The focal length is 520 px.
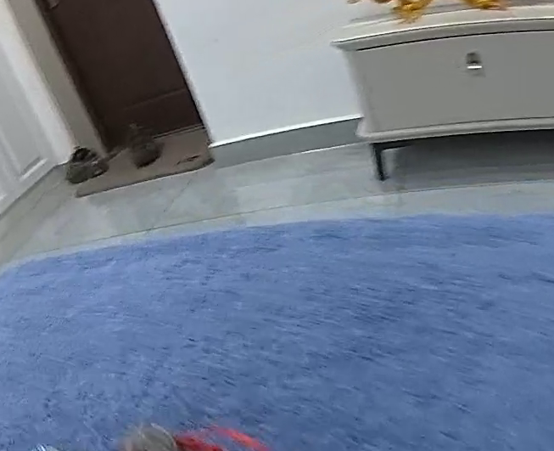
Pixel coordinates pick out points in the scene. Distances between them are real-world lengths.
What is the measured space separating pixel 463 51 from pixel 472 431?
1.197 m

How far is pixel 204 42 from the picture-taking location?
1679mm

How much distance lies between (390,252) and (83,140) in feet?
8.722

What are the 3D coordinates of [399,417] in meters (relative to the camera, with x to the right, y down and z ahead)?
(0.047, 0.072, 0.186)

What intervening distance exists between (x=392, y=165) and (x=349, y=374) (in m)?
1.339

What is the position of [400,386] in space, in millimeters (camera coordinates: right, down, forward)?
(50, 63, 199)

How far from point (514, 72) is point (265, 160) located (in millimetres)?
928

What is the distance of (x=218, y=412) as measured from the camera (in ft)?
0.719

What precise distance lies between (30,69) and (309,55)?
1593 mm

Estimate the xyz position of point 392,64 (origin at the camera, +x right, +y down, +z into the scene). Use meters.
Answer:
(0.283, -0.414, 1.256)

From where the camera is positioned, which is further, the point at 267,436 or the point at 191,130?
the point at 191,130

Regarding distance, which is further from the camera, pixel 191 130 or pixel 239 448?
pixel 191 130

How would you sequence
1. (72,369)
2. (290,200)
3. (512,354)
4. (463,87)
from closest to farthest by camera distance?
1. (512,354)
2. (72,369)
3. (463,87)
4. (290,200)

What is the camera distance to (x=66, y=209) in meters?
2.256

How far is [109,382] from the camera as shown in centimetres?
26.4

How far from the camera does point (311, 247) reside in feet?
1.014

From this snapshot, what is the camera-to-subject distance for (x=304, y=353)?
0.234 metres

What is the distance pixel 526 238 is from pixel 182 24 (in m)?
1.633

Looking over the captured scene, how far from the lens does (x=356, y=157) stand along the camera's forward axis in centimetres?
162.0

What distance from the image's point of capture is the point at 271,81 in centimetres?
169.0

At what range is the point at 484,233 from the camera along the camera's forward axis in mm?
267

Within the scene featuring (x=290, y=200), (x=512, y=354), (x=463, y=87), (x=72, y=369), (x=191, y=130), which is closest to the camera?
(x=512, y=354)
